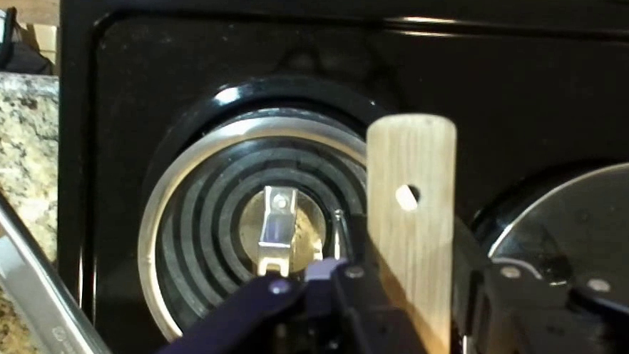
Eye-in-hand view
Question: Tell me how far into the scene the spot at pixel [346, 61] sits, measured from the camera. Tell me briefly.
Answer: From the viewpoint of this photo, the spot at pixel [346, 61] is 0.323 metres away.

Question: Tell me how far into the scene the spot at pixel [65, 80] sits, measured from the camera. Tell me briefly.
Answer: From the viewpoint of this photo, the spot at pixel [65, 80] is 0.323 metres away.

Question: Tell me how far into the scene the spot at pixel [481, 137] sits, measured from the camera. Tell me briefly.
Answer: From the viewpoint of this photo, the spot at pixel [481, 137] is 0.325 metres away.

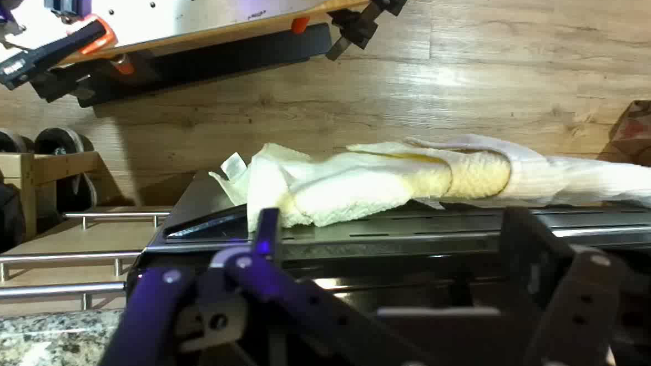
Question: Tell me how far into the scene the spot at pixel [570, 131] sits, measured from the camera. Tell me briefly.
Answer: From the viewpoint of this photo, the spot at pixel [570, 131] is 1.511 metres away.

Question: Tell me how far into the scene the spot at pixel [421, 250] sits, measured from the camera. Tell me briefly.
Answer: From the viewpoint of this photo, the spot at pixel [421, 250] is 0.327 metres away.

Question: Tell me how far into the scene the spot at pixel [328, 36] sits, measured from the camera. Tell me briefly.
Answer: From the viewpoint of this photo, the spot at pixel [328, 36] is 1.135 metres away.

